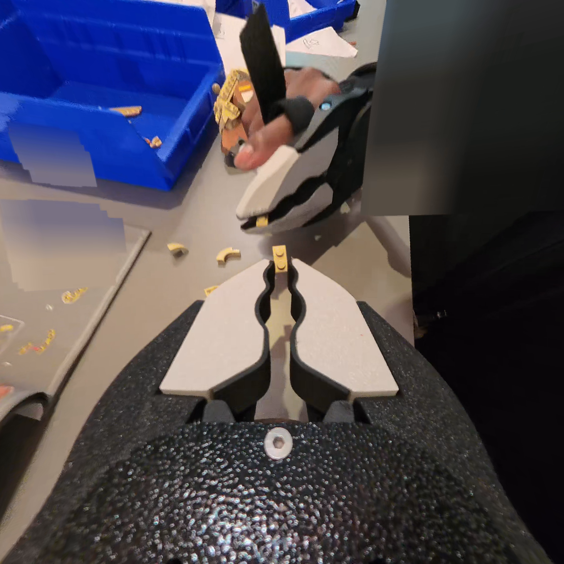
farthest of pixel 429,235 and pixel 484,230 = pixel 429,235
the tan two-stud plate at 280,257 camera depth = 15 cm
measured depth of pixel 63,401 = 20 cm
